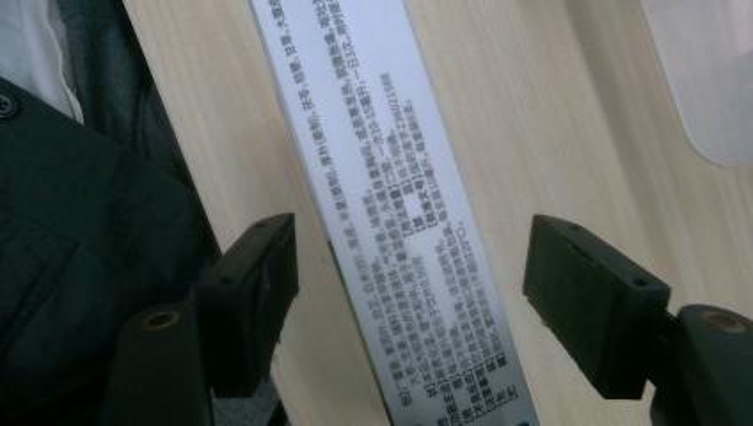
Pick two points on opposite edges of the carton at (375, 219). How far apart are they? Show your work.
Actual span ≈ 2.6 cm
Endpoints: (327, 235), (464, 190)
Span in pixels = sqrt((464 - 327)^2 + (235 - 190)^2) = 144 px
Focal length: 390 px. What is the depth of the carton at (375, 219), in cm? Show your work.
Depth = focal length * actual span / span in pixels = 390 * 2.6 / 144 = 7.0 cm
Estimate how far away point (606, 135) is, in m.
0.175
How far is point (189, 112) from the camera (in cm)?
15.1
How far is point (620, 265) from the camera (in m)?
0.072
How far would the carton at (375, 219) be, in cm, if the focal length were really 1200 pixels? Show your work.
Depth = focal length * actual span / span in pixels = 1200 * 2.6 / 144 = 21.7 cm
